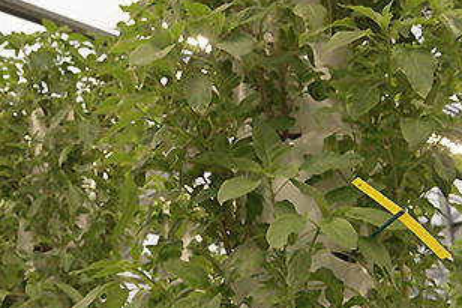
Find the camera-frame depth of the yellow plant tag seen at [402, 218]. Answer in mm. That's 1204 millimeters.
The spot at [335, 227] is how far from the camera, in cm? About 115.9 centimeters.
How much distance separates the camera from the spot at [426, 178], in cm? Looks like 134.2 centimeters.
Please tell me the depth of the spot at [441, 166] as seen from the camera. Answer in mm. It's roughly 1296 millimeters from the lens.
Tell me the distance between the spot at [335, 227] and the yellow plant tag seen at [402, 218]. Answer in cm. The distance is about 10.1 centimeters.
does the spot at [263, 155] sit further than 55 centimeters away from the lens yes
